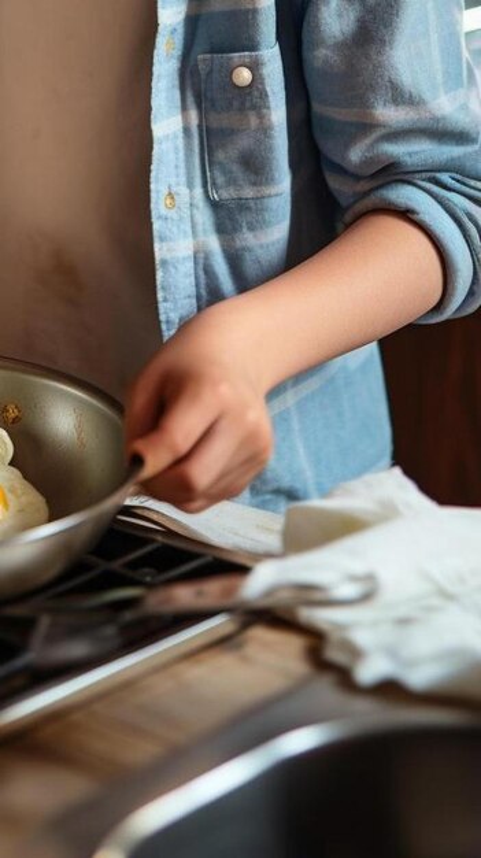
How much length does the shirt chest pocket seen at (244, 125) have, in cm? 11.0 centimetres
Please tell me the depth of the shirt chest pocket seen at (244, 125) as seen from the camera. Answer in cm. 169.6 centimetres
